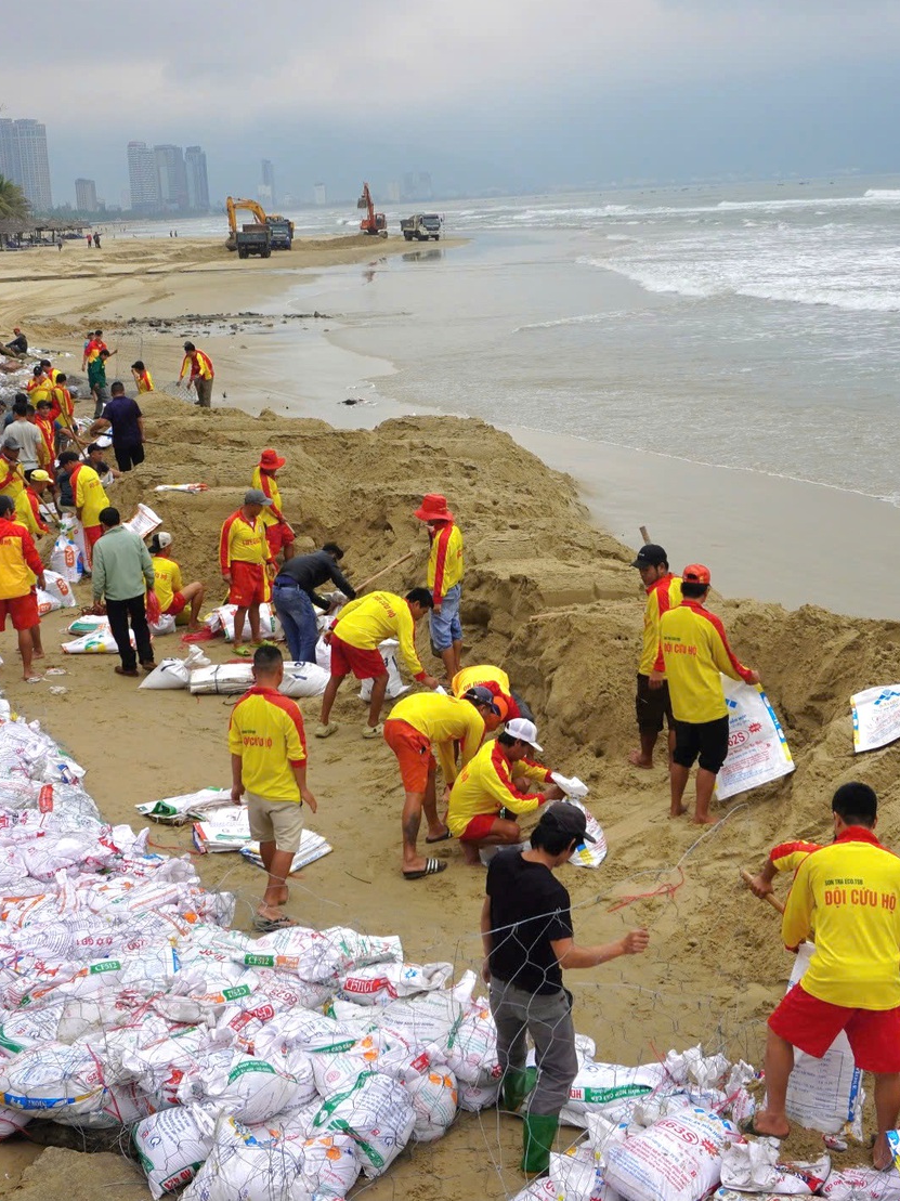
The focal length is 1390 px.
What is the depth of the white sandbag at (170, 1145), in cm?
442.2
